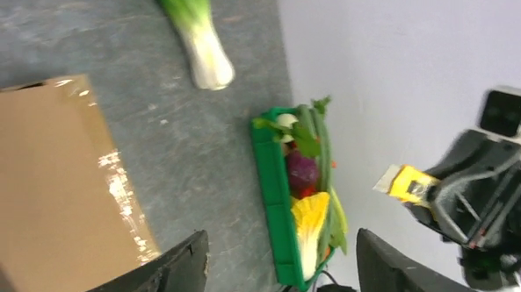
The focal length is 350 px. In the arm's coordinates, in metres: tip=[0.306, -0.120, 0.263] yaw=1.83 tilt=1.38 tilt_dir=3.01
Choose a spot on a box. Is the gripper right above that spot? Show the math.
Box: pixel (75, 231)
Spot straight below the gripper: (2, 258)
Offset right in the image ≈ 0.049 m
Offset up in the image ≈ 0.027 m
Image right, in the arm's axes = (cos(yaw), sin(yaw)) = (cos(1.83), sin(1.83)) = (-0.256, 0.967)
Image up, in the arm's axes = (-sin(yaw), cos(yaw)) = (-0.967, -0.256)
Move = offset right × image right + offset up × image up = 0.049 × (-0.256, 0.967) + 0.027 × (-0.967, -0.256) = (-0.039, 0.040) m
Goal = tip + move = (0.306, -0.120) + (-0.039, 0.040) = (0.267, -0.080) m
Length of the move = √((-0.039)² + 0.040²) = 0.056 m
Lined up (within 0.02 m)? 0.056 ≥ 0.02, so no
